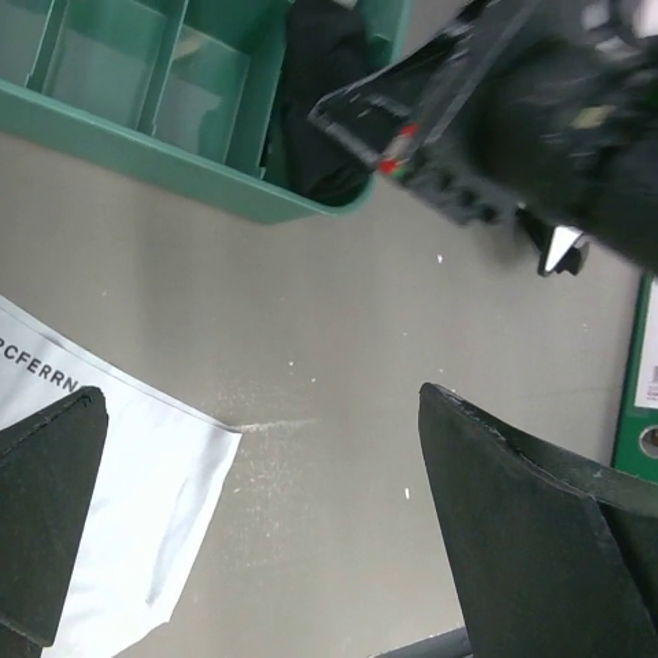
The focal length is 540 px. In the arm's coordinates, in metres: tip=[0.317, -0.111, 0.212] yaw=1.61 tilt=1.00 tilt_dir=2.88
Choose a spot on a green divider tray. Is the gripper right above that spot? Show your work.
Green divider tray: at (156, 89)
Spot straight below the gripper: (131, 379)
Gap right in the image ≈ 0.006 m
Gap up in the image ≈ 0.166 m
Image right, in the arm's axes = (cos(yaw), sin(yaw)) = (cos(1.61), sin(1.61)) = (-0.039, 0.999)
Image up, in the arm's axes = (-sin(yaw), cos(yaw)) = (-0.999, -0.039)
Move = gap right × image right + gap up × image up = 0.006 × (-0.039, 0.999) + 0.166 × (-0.999, -0.039) = (-0.166, 0.000) m
Target = tip + move = (0.317, -0.111) + (-0.166, 0.000) = (0.151, -0.111) m
Distance to move = √((-0.166)² + 0.000²) = 0.166 m
Lined up (within 0.02 m)? 0.166 ≥ 0.02, so no
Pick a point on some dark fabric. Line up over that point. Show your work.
Dark fabric: at (326, 44)
Spot straight below the gripper: (131, 379)
Gap right in the image ≈ 0.081 m
Gap up in the image ≈ 0.176 m
Image right, in the arm's axes = (cos(yaw), sin(yaw)) = (cos(1.61), sin(1.61)) = (-0.039, 0.999)
Image up, in the arm's axes = (-sin(yaw), cos(yaw)) = (-0.999, -0.039)
Move = gap right × image right + gap up × image up = 0.081 × (-0.039, 0.999) + 0.176 × (-0.999, -0.039) = (-0.179, 0.074) m
Target = tip + move = (0.317, -0.111) + (-0.179, 0.074) = (0.138, -0.037) m
Distance to move = √((-0.179)² + 0.074²) = 0.194 m
Lined up to begin with (within 0.02 m)? 0.194 ≥ 0.02, so no
